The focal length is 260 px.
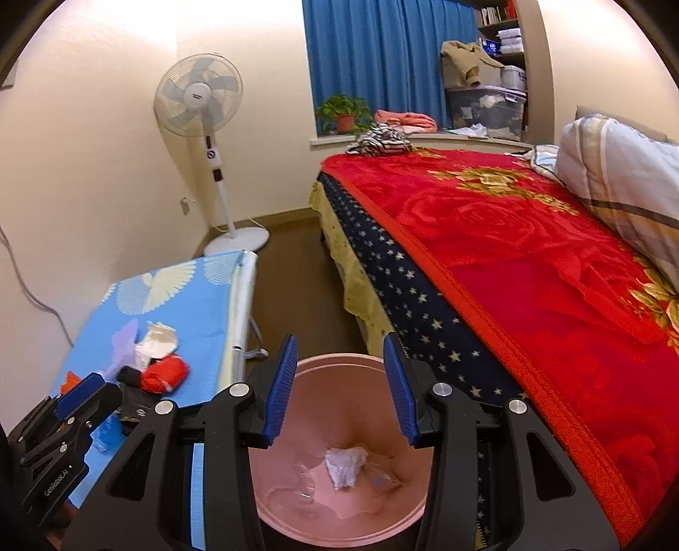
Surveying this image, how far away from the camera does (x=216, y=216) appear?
1501 mm

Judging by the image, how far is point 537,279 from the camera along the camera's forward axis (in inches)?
8.60

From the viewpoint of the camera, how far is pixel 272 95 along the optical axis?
118.4 centimetres

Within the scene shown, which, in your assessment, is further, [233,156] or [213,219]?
[213,219]

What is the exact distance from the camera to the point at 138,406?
9.47 inches

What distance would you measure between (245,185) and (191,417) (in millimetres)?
1594

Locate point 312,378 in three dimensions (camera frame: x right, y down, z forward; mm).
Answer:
(-37, 140, 345)

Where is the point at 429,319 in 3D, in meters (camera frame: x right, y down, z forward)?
(0.093, 0.043, 0.257)

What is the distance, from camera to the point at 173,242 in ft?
3.415

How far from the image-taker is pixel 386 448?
391mm

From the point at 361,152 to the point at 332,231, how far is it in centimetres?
35.8

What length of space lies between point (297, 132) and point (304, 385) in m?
1.440

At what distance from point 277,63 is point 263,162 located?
25.03 inches

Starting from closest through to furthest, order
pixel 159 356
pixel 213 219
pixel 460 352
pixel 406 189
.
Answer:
pixel 460 352, pixel 159 356, pixel 406 189, pixel 213 219

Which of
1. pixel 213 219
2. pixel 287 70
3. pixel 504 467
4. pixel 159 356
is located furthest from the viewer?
pixel 213 219

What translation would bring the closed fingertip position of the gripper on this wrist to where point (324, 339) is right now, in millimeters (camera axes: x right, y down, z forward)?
(-51, 169, 740)

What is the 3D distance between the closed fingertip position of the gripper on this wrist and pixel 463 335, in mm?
137

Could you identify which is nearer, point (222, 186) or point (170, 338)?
point (170, 338)

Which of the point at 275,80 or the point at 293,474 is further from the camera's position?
the point at 275,80

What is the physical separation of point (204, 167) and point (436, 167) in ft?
4.309

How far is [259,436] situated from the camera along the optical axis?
0.061 metres

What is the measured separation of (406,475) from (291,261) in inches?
43.29

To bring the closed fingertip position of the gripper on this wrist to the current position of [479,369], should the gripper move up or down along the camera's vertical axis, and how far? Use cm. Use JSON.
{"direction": "down", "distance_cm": 3.9}

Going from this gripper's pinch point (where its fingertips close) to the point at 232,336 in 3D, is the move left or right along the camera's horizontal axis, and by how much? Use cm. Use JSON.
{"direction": "left", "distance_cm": 16.8}

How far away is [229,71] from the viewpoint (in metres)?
0.842

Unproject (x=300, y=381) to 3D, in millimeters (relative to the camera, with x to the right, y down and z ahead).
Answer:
(-54, 143, 339)

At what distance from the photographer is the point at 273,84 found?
115.0 cm
